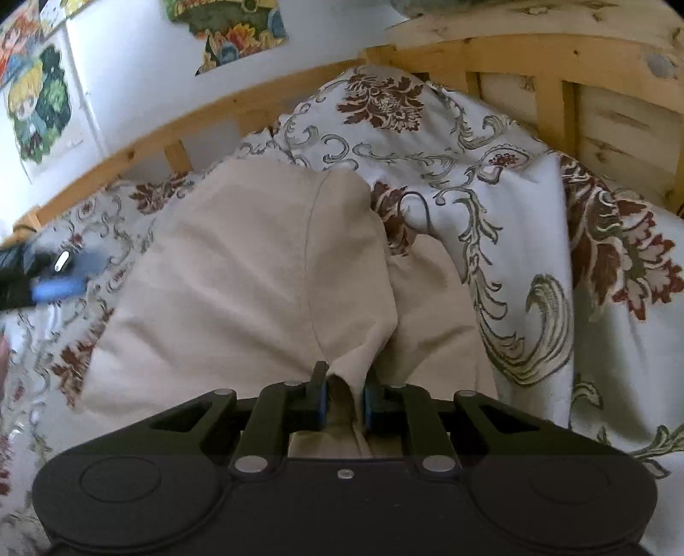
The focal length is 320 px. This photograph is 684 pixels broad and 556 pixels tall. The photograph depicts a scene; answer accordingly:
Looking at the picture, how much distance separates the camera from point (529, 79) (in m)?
0.279

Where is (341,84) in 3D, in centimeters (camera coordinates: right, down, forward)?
(-0.9, -39.3, 50.5)

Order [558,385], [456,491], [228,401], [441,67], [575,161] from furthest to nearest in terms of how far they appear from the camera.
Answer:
[441,67] > [575,161] > [558,385] > [228,401] > [456,491]

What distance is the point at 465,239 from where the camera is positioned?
0.684 ft

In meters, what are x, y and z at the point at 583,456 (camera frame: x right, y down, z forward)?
(0.052, 0.035, 0.049)

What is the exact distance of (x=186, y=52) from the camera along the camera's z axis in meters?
0.526

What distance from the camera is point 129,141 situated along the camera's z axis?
60.4 centimetres

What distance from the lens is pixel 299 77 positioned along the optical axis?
1.935ft

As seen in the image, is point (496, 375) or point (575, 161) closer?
point (496, 375)

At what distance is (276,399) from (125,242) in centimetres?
63.0

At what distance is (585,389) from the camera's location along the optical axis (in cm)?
11.6

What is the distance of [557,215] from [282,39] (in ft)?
2.480

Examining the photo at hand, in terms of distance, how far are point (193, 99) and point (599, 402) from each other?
2.849ft

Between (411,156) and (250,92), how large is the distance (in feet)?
1.449

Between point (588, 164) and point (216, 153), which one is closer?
point (588, 164)

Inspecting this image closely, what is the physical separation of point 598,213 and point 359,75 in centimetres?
53.2

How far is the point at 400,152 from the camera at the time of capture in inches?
16.12

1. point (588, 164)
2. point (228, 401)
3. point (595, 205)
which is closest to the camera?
point (228, 401)

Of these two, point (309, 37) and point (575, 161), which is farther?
point (309, 37)

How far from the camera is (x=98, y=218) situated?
0.550m

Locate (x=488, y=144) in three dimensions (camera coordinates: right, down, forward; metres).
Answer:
(0.169, -0.179, 0.322)

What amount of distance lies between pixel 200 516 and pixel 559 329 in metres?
0.147

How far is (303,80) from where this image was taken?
23.40 inches
